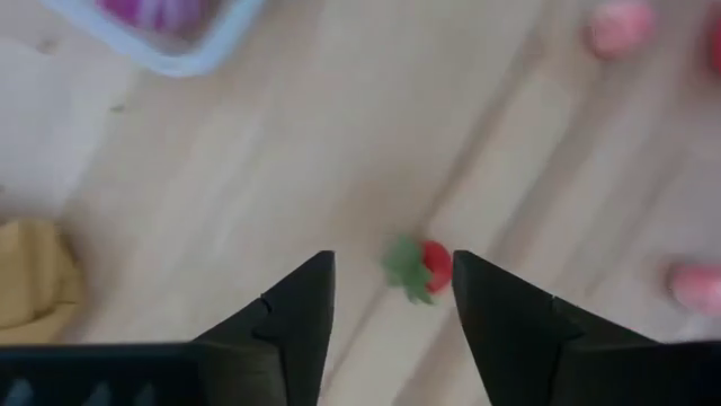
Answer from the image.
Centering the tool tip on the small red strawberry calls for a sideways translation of 2.3 centimeters right.
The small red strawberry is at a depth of 22.0 centimeters.
